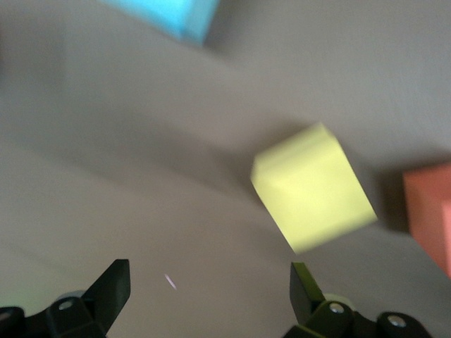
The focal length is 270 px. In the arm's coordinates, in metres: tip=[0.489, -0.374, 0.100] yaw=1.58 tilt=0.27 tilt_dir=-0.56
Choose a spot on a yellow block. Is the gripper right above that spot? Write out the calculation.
Yellow block: at (314, 186)
Going straight down, the gripper lands at: (232, 202)
Offset right in the picture ≈ 0.063 m
Offset up in the picture ≈ 0.041 m
Picture right, in the arm's axes = (cos(yaw), sin(yaw)) = (cos(1.58), sin(1.58)) = (-0.009, 1.000)
Picture up, in the arm's axes = (-sin(yaw), cos(yaw)) = (-1.000, -0.009)
Move = offset right × picture right + offset up × picture up = 0.063 × (-0.009, 1.000) + 0.041 × (-1.000, -0.009) = (-0.042, 0.063) m
Goal = tip + move = (0.489, -0.374) + (-0.042, 0.063) = (0.447, -0.311) m
Distance to move = √((-0.042)² + 0.063²) = 0.076 m
Lined up (within 0.02 m)? 0.076 ≥ 0.02, so no
